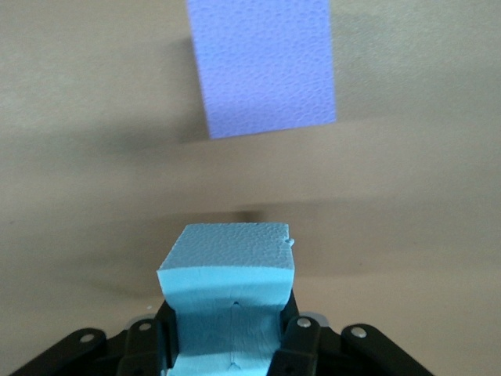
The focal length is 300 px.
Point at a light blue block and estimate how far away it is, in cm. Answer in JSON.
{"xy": [227, 274], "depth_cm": 12.8}
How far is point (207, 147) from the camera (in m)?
0.202
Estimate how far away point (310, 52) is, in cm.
12.9
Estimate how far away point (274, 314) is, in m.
0.130
